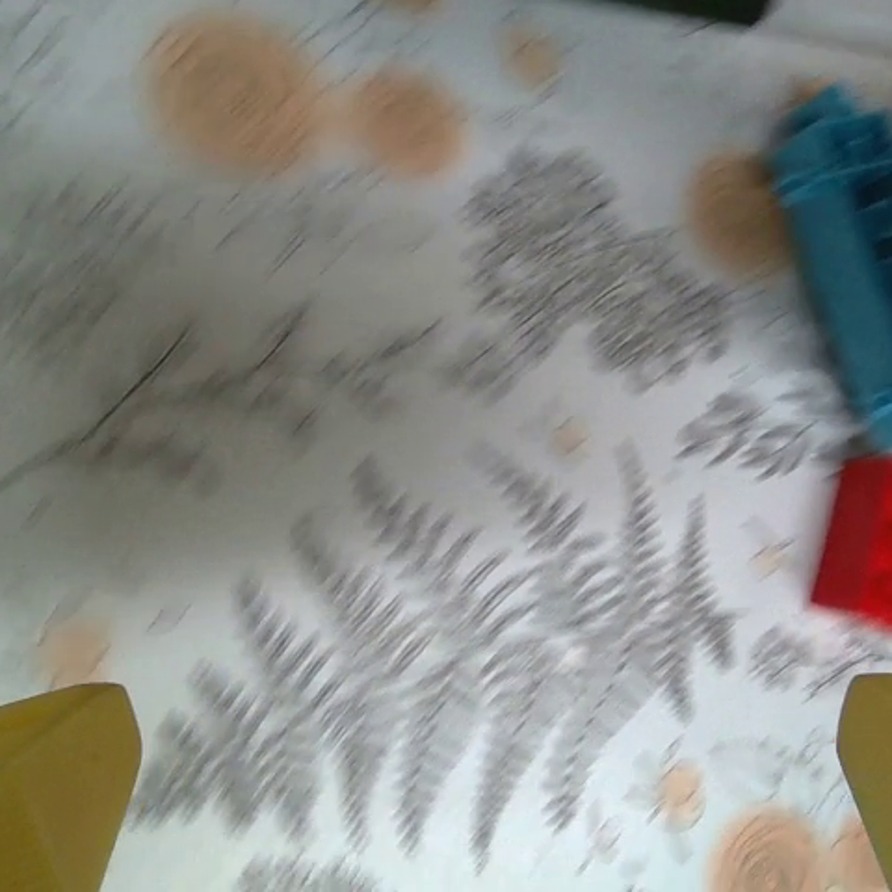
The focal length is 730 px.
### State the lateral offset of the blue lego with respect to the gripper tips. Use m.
0.110 m to the right

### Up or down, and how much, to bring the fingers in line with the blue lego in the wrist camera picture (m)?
0.028 m up

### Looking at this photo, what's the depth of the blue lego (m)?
0.202 m

